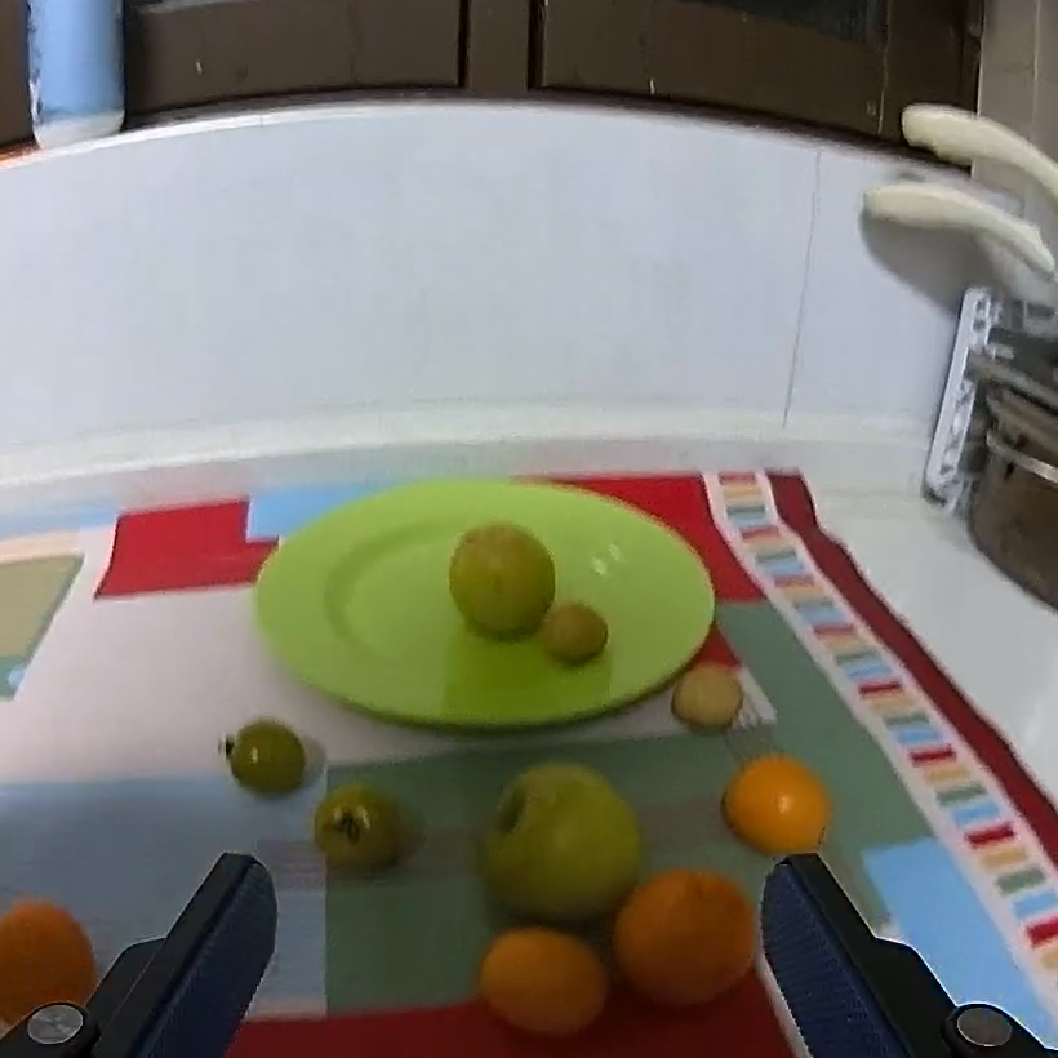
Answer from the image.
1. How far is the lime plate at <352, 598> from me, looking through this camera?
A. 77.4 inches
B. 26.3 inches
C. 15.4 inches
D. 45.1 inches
C
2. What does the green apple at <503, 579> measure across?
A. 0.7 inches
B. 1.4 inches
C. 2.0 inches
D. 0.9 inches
C
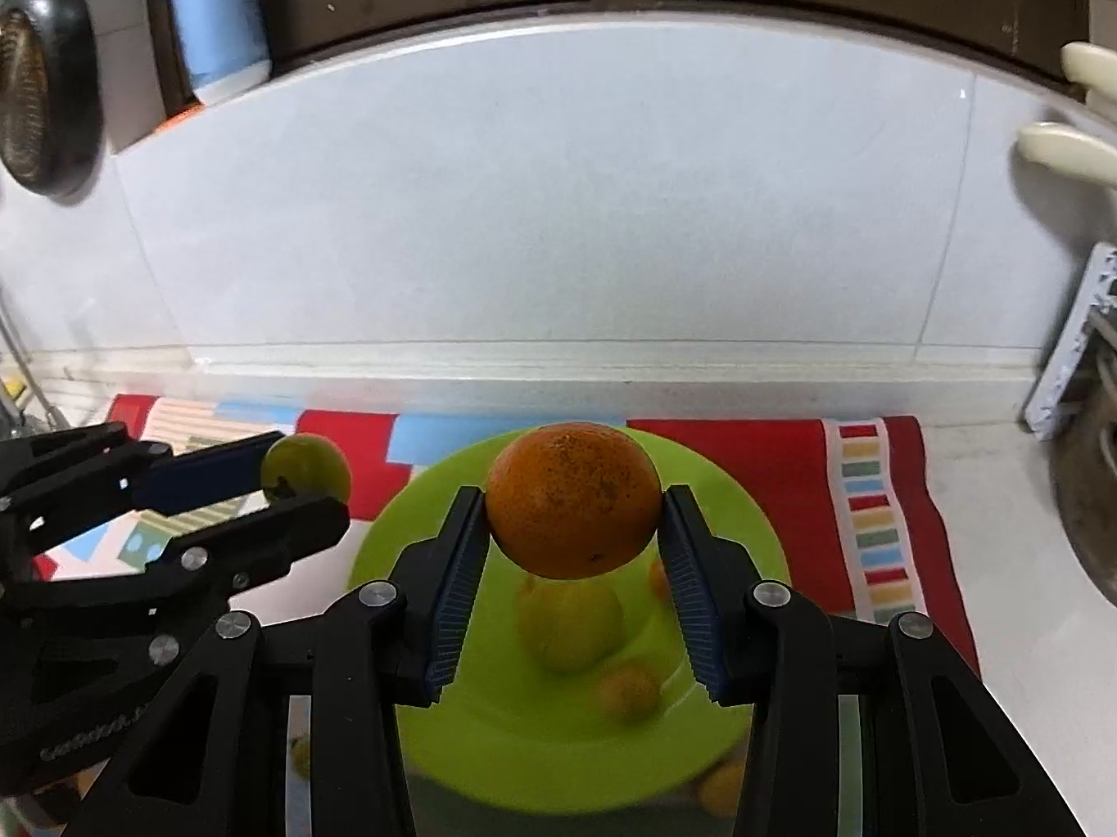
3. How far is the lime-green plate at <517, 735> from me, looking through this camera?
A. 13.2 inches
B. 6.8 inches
B
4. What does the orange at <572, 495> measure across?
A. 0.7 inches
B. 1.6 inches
B
